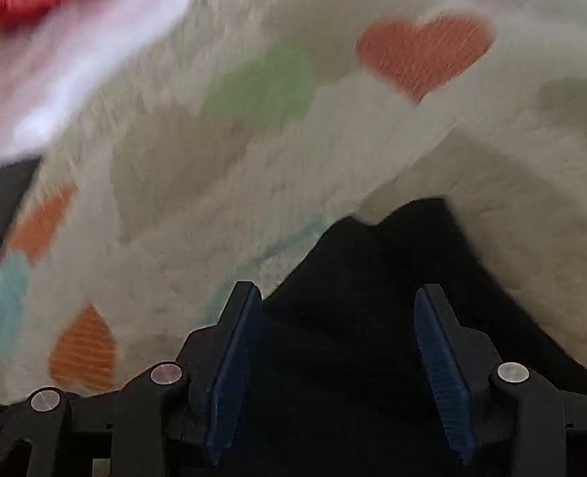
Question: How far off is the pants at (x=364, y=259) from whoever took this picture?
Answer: about 168 millimeters

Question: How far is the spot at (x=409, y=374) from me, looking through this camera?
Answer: about 144 millimeters

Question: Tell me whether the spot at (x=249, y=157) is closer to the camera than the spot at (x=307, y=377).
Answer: nope

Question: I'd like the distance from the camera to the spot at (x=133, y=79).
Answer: about 356 millimeters

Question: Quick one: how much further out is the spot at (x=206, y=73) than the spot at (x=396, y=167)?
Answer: about 108 millimeters

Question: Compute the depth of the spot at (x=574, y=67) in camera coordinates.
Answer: about 191 millimeters

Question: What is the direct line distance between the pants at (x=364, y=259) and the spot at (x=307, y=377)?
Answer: about 52 millimeters

